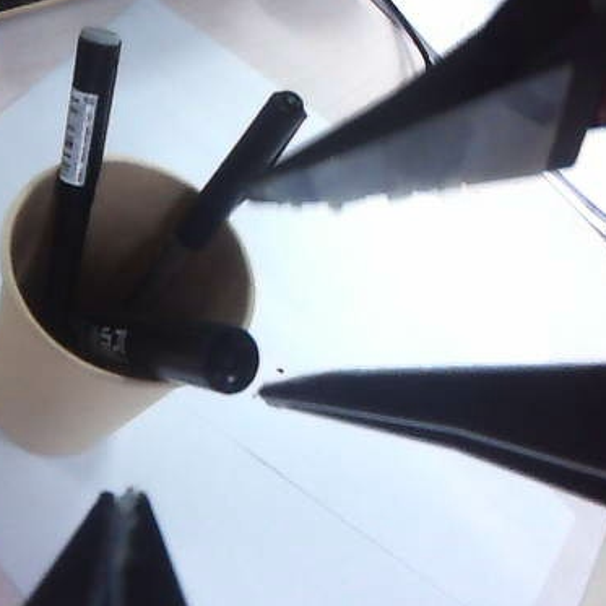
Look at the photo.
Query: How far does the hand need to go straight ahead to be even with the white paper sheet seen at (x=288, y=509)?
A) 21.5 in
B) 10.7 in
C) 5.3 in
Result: C
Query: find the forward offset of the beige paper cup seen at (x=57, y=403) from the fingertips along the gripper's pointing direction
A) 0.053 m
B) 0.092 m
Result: B
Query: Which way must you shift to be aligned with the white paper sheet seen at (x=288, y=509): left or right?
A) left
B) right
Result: B
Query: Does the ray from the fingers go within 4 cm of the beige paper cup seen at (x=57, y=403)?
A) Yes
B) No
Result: B
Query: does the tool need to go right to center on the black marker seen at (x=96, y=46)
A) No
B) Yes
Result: A
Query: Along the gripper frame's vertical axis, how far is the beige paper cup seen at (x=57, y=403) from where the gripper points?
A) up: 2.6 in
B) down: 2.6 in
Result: B
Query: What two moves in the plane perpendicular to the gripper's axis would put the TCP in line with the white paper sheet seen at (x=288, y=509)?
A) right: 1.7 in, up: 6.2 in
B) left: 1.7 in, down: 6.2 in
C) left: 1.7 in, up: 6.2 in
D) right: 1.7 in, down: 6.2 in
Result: D
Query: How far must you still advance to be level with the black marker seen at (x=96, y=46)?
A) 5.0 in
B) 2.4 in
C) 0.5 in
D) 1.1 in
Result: A
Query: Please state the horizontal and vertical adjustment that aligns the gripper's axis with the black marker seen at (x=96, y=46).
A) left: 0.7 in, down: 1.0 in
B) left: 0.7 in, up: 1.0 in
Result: B
